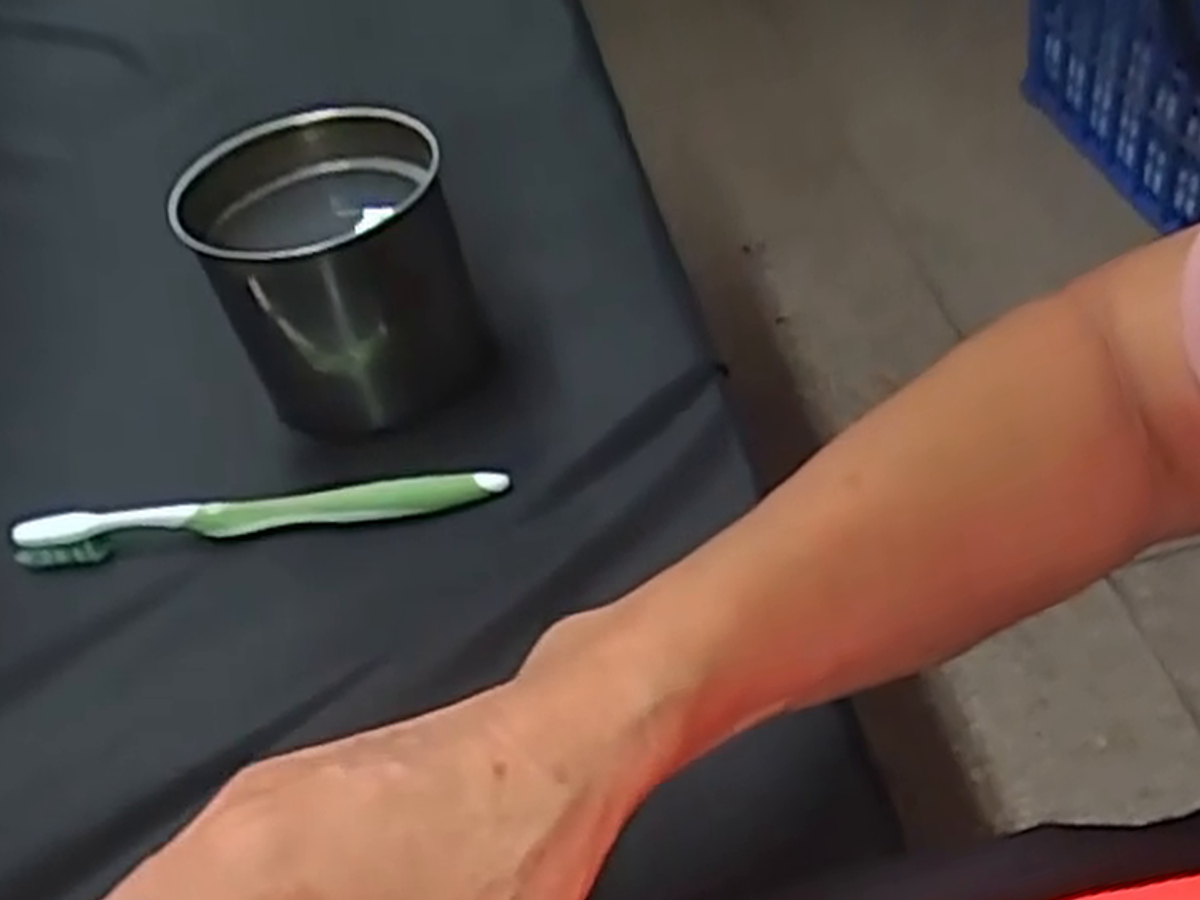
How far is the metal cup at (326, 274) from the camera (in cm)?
50.7
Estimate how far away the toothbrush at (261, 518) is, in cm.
46.9
